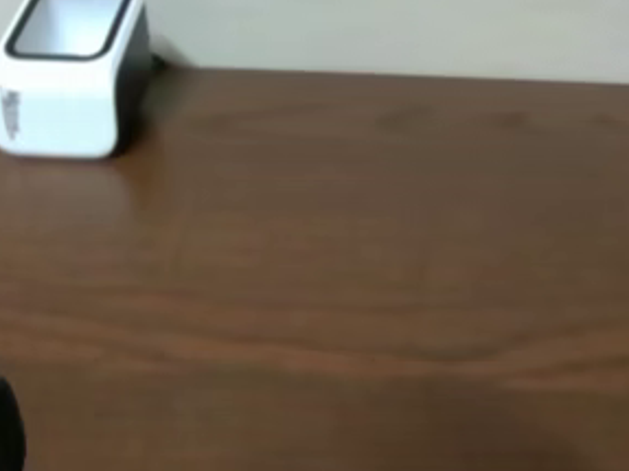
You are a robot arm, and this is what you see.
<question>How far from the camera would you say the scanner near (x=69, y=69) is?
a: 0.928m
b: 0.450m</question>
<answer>b</answer>
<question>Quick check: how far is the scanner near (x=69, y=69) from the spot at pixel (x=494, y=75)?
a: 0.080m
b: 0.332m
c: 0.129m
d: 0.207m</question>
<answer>b</answer>
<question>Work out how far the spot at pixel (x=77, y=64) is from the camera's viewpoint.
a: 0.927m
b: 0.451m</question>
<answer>b</answer>
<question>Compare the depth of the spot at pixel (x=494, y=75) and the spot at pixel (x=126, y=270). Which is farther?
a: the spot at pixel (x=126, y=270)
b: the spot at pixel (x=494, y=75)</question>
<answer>b</answer>
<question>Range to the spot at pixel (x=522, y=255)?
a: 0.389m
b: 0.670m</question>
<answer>a</answer>
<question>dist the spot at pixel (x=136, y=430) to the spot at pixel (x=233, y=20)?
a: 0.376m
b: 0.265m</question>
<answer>a</answer>
